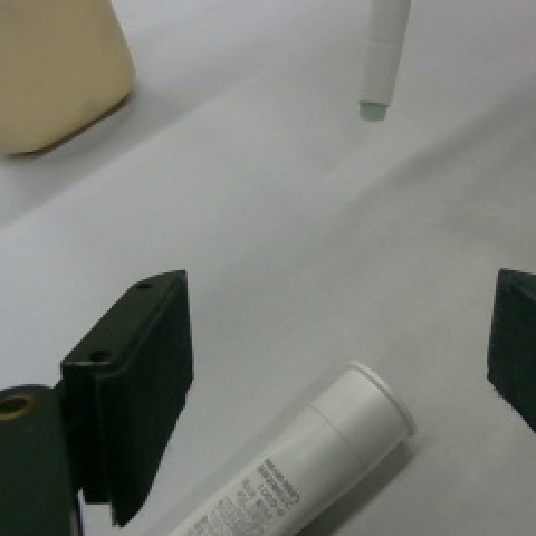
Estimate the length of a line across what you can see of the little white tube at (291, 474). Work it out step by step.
Actual span ≈ 2.1 cm
Edge pixels: (266, 447), (322, 507)
Apparent span = √((322 − 266)² + (507 − 447)²) = 82 px
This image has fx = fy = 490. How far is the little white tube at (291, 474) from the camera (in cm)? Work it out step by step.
Depth = focal length × actual span ÷ apparent span = 490 × 2.1 ÷ 82 = 12.5 cm
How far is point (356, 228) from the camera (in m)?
0.195
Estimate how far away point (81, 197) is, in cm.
22.0
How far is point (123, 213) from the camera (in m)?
0.212
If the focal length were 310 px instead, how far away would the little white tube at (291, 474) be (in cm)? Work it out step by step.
Depth = focal length × actual span ÷ apparent span = 310 × 2.1 ÷ 82 = 7.9 cm
